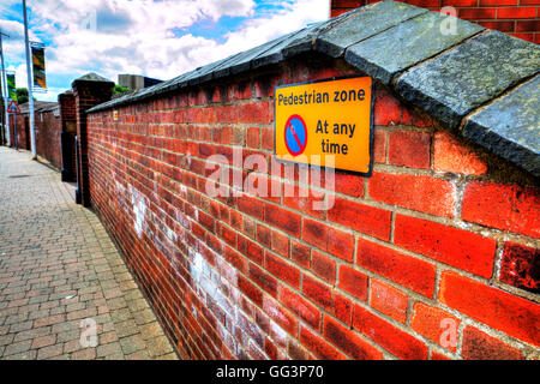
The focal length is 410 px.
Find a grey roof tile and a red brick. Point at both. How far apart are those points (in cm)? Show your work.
Grey roof tile: at (407, 45), depth ~ 73.2 cm
Red brick: at (447, 244), depth ~ 68.9 cm
Gap in the image plane ~ 35.0 cm
Depth gap = 73.2 - 68.9 = 4.3 cm
Straight-line distance = sqrt(gap in the image plane**2 + depth gap**2) = sqrt(35.0**2 + 4.3**2) = 35.3 cm
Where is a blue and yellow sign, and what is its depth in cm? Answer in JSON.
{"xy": [325, 124], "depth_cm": 88.0}
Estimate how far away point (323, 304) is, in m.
0.94
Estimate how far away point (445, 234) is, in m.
0.69
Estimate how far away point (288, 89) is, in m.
0.99
